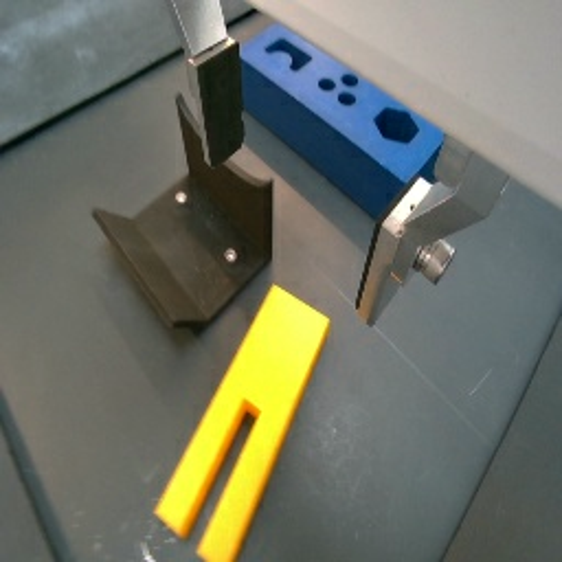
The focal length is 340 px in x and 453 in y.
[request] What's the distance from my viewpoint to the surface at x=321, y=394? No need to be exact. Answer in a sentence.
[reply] Relative to the camera, the surface at x=321, y=394 sits at a depth of 265 millimeters.
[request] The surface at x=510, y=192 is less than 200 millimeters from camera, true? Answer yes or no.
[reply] No.
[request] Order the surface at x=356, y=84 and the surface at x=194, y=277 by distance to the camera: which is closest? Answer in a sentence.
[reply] Depth-wise, of the surface at x=356, y=84 and the surface at x=194, y=277, the nearer is the surface at x=194, y=277.
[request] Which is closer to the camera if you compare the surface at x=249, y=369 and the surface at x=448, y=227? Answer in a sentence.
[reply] Between the surface at x=249, y=369 and the surface at x=448, y=227, the one that comes first in depth is the surface at x=448, y=227.
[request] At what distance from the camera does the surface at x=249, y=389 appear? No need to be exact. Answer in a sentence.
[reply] The range from the camera to the surface at x=249, y=389 is 245 millimeters.
